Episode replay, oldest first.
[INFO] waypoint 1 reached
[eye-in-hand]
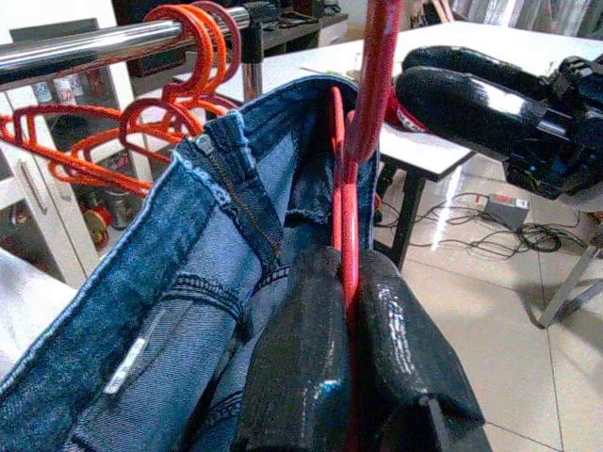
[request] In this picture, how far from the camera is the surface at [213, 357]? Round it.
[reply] 0.16 metres
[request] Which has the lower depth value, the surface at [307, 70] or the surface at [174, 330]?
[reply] the surface at [174, 330]
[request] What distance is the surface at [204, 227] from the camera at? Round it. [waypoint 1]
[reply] 0.17 metres
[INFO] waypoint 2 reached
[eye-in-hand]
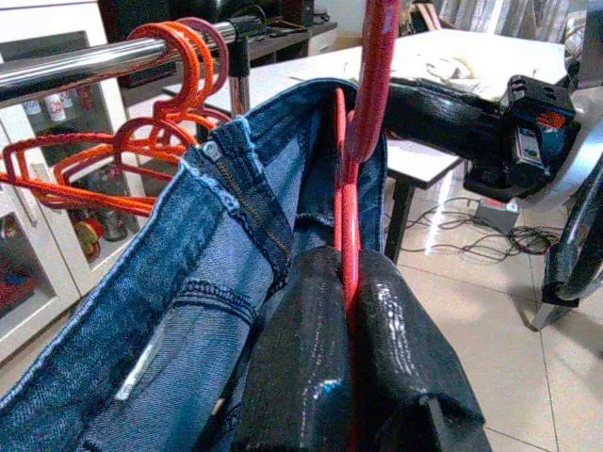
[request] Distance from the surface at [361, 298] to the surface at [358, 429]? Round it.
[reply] 0.02 metres
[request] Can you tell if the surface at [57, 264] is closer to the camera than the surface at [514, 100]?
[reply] no
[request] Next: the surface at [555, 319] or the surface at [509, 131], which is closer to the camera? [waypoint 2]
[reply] the surface at [509, 131]
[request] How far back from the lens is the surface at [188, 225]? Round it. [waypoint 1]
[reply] 0.16 metres
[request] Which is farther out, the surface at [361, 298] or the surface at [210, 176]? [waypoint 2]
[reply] the surface at [210, 176]
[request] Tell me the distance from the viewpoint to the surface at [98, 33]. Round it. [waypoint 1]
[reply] 0.24 metres
